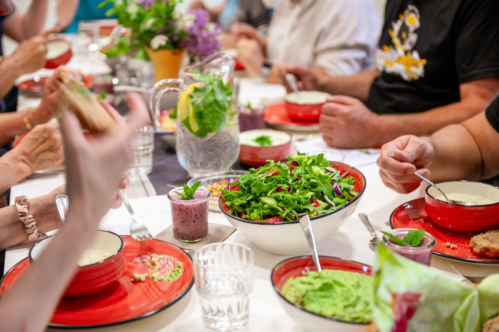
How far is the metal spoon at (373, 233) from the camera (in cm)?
96.9
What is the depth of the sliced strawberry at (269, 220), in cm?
85.8
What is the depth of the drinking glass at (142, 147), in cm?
139.4
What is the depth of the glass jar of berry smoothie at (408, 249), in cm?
73.0
